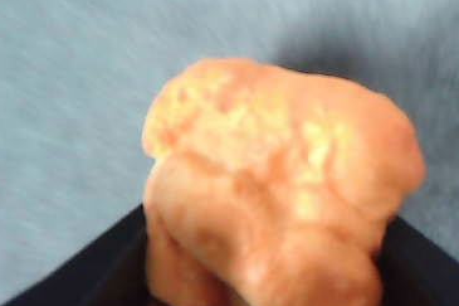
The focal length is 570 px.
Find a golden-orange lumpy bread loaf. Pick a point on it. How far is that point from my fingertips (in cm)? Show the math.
Where the fingertips would meet: at (262, 212), depth ~ 12.3 cm
Golden-orange lumpy bread loaf: at (286, 169), depth ~ 9.2 cm
Ahead = object depth - fingertip depth = 9.2 - 12.3 = -3.1 cm
Right of the fingertips ~ 0.4 cm
Down from the fingertips ~ -1.5 cm
Total distance = sqrt(ahead**2 + right**2 + down**2) = sqrt((-3.1)**2 + 0.4**2 + (-1.5)**2) = 3.5 cm
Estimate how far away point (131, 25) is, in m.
0.17
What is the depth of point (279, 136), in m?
0.09
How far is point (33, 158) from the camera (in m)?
0.17
